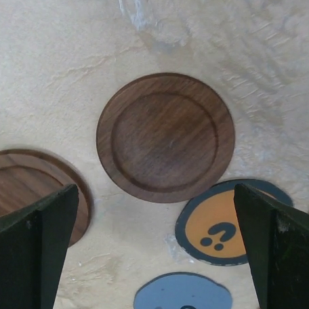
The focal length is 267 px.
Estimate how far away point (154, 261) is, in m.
0.225
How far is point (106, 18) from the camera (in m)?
0.147
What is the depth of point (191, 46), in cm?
15.4
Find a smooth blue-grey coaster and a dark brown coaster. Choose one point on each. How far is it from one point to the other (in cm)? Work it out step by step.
Smooth blue-grey coaster: pixel (183, 298), depth ≈ 24.2 cm
Dark brown coaster: pixel (165, 138), depth ≈ 17.3 cm
Offset across the image ≈ 14.2 cm
Depth offset = 24.2 - 17.3 = 6.9 cm
Total distance = √(offset across the image² + depth offset²) = √(14.2² + 6.9²) = 15.8 cm
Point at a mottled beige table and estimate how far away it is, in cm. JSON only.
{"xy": [38, 62], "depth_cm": 15.6}
